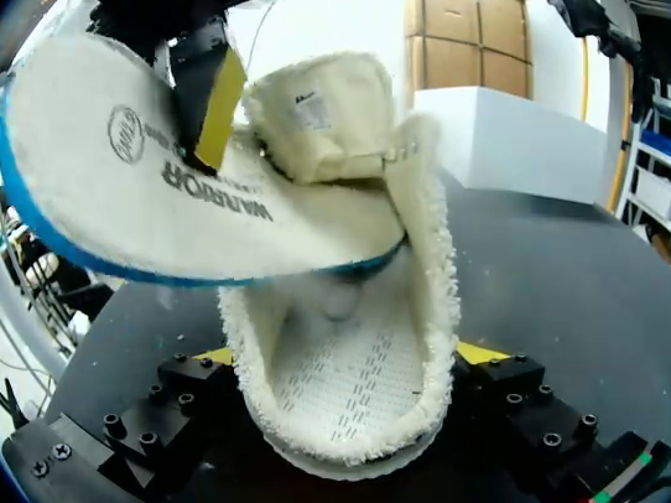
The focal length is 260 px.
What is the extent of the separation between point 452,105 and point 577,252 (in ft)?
0.92

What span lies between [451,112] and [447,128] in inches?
1.24

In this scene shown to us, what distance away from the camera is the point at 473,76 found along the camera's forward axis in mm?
1049

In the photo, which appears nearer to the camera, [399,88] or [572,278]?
[572,278]

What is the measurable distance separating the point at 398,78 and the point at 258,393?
1552 mm

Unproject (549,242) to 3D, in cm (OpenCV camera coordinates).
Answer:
(21.0, -1.0, 19.7)

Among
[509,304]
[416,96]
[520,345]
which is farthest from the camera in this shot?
[416,96]

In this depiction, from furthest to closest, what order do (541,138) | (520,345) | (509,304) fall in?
(541,138) > (509,304) > (520,345)

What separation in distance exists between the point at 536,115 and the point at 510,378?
0.37 meters

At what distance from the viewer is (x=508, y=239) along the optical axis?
0.20 meters

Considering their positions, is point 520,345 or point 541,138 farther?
point 541,138

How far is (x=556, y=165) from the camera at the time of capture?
0.914 ft

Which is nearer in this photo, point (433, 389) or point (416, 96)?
point (433, 389)

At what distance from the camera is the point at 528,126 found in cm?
25.8

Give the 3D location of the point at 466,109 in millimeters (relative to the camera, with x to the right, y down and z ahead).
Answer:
(173, -193, 285)

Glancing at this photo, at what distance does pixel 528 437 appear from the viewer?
0.04 m

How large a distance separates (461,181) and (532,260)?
0.646 feet

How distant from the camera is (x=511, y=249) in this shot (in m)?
0.19

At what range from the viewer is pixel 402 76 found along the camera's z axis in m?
1.19

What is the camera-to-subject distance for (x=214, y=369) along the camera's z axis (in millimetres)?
74

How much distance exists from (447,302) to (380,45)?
155.1cm

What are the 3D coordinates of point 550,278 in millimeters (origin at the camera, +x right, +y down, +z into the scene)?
(165, 21, 152)

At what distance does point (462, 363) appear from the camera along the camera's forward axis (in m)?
0.08
